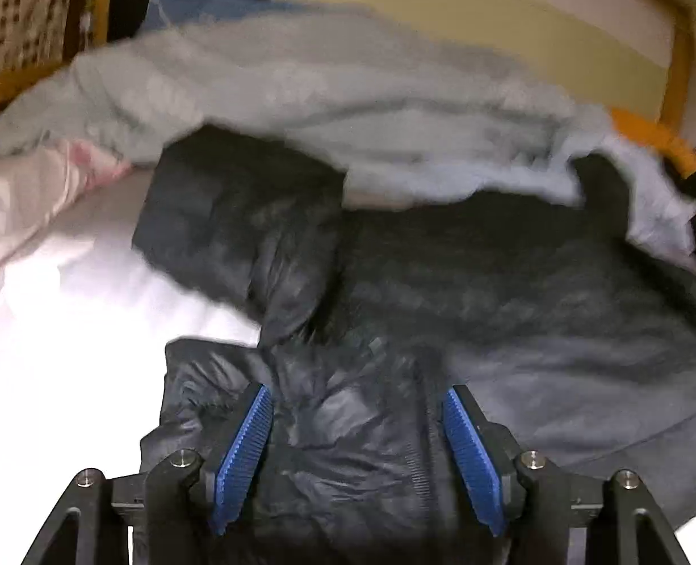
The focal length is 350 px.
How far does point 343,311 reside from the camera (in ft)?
0.725

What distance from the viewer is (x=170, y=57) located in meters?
0.465

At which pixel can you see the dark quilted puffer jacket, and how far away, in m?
(499, 285), 0.273 m

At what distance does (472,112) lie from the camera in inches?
22.58

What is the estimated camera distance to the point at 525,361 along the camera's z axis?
198 millimetres

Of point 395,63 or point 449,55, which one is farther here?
point 449,55

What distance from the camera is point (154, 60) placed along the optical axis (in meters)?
0.455

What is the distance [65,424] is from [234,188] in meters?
0.212

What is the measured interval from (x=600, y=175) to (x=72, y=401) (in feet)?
2.367

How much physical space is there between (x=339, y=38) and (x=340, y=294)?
0.552 m

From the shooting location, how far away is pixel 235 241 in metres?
0.228

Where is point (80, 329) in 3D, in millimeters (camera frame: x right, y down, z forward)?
(-190, 31, 194)

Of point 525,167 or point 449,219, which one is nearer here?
point 449,219

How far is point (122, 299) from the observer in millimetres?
227

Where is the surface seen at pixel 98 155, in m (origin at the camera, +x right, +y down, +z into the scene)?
(-0.402, -0.211, 0.433)

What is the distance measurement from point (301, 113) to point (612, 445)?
550 millimetres

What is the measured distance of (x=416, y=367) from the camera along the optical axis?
0.184 m

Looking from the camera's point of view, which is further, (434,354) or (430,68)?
(430,68)
